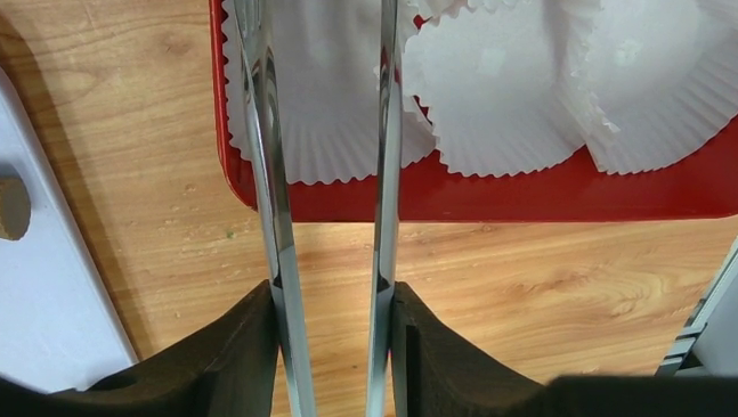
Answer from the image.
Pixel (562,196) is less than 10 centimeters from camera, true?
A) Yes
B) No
B
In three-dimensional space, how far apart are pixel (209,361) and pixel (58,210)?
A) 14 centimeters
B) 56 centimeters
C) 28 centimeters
A
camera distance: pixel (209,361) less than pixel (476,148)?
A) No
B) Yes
B
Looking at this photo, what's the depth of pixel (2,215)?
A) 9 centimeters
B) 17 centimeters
B
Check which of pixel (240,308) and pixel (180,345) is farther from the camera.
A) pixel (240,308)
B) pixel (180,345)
A
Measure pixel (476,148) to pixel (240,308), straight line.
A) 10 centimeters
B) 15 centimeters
A
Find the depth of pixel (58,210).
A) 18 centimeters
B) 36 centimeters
A
